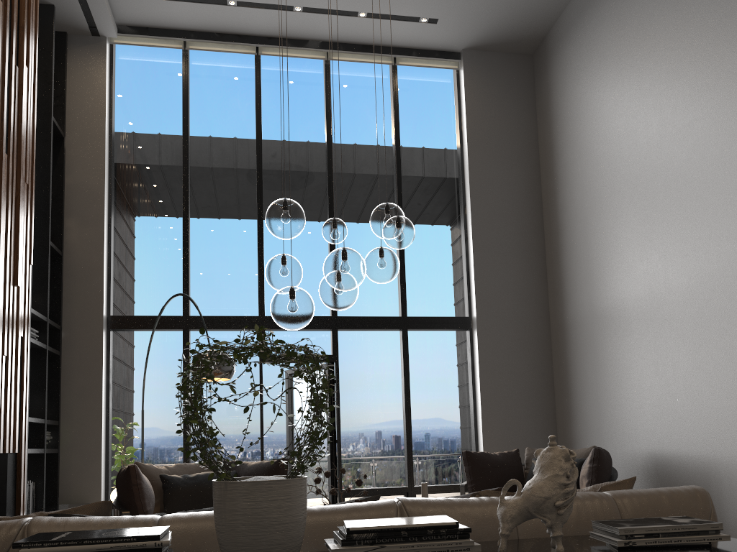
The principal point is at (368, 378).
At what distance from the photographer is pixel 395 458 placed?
24.8 feet

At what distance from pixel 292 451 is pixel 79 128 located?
7080mm

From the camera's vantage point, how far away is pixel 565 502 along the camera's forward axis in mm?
1511

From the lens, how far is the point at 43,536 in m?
1.37

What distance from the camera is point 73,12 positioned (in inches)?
269

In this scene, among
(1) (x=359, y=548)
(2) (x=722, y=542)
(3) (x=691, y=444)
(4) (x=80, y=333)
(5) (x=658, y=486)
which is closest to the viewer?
(1) (x=359, y=548)

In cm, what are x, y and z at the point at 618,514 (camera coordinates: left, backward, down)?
(-73, -184, 40)

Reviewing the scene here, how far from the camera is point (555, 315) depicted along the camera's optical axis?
768cm

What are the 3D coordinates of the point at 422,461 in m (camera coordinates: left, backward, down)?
(-0.66, -7.62, 1.00)

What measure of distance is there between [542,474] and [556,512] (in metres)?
0.10

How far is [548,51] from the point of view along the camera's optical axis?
7.75 meters

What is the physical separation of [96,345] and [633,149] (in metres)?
5.86

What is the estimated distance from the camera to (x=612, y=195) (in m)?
6.41

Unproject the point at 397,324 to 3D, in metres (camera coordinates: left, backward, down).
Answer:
(-0.35, -7.64, -0.65)

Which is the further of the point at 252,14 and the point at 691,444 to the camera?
the point at 252,14

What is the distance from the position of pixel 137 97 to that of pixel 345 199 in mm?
2730

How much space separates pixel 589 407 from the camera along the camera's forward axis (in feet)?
22.7

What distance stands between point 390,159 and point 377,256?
446cm

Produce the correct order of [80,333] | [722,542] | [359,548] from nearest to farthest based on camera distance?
[359,548]
[722,542]
[80,333]

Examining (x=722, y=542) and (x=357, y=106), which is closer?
(x=722, y=542)

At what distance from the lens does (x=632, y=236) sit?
609 cm

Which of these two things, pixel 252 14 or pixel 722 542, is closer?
pixel 722 542

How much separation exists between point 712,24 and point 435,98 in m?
3.78
